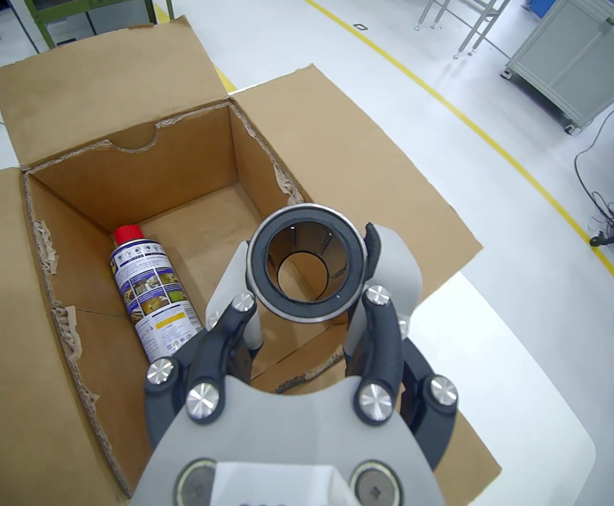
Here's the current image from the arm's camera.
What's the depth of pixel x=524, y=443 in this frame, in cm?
30.1 cm
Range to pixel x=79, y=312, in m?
0.195 m
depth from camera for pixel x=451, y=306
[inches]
14.7 in
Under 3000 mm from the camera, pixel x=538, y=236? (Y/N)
Y
